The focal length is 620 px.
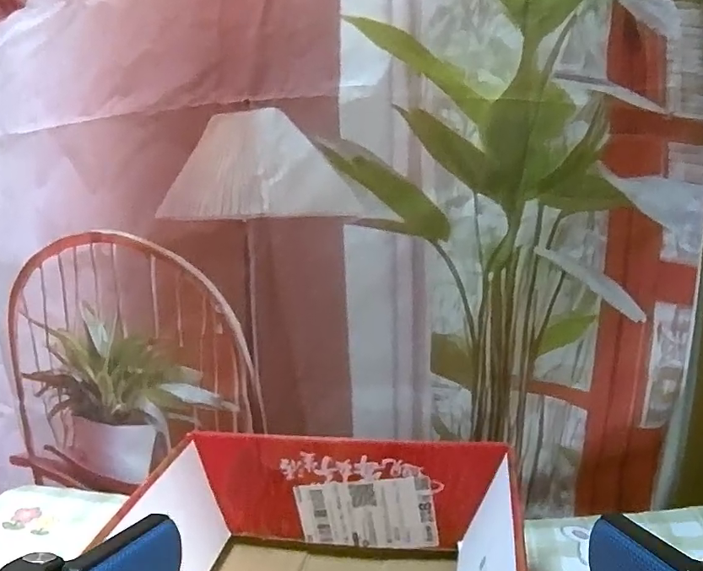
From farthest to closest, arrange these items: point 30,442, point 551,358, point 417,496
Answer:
point 30,442, point 551,358, point 417,496

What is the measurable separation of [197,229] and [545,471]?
507 millimetres

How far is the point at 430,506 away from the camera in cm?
55.4

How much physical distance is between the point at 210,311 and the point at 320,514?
0.281m

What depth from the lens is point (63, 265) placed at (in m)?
0.778

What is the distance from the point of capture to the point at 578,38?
589 mm

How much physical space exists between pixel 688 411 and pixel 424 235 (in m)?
0.363

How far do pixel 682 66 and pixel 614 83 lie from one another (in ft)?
0.255

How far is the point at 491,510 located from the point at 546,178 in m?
0.343

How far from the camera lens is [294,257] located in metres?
0.704

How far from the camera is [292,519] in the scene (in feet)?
1.916

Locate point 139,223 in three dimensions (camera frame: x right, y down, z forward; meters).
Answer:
(-0.255, -0.080, 0.735)

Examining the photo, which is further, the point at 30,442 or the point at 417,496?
the point at 30,442

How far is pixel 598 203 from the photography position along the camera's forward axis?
62.6 centimetres

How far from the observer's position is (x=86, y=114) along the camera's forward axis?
28.94 inches

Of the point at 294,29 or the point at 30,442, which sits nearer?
the point at 294,29

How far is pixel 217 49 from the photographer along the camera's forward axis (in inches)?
26.59

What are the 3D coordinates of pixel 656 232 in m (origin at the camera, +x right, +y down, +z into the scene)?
(0.319, -0.064, 0.614)

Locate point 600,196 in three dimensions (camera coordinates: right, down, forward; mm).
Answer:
(258, -99, 624)

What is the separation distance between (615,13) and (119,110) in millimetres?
573

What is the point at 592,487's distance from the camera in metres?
0.703

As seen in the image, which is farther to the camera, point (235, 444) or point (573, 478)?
point (573, 478)

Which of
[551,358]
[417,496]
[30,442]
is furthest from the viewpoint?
[30,442]
